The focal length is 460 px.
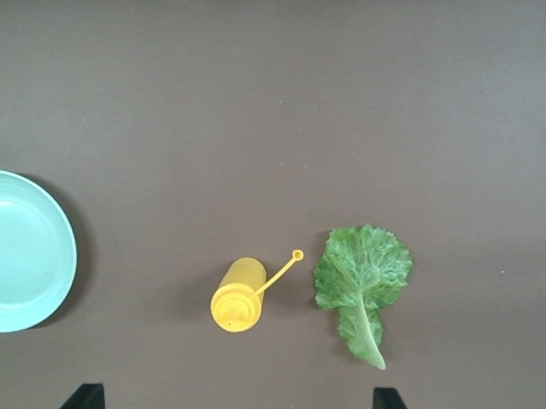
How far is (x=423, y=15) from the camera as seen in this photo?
1.774ft

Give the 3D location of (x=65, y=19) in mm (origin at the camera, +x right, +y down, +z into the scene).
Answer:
(-244, -217, 546)

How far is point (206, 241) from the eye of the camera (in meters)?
0.561

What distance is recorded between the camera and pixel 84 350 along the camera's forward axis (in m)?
0.574

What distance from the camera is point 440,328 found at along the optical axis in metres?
0.565

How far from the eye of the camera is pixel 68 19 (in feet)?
1.792

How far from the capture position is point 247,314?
0.414m

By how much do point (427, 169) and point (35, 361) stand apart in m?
0.551

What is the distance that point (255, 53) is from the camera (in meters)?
0.546

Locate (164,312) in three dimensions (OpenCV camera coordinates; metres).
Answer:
(-0.137, 0.137, 0.569)

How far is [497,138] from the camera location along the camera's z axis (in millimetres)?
549

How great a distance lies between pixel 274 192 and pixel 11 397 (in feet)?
1.434

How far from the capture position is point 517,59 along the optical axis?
54.2 cm

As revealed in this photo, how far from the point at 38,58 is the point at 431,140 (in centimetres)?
47.8

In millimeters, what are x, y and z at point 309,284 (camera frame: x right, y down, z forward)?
(45, 100, 564)

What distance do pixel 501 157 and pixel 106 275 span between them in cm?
50.5

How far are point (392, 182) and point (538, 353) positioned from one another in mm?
290

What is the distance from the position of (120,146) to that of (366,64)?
308mm
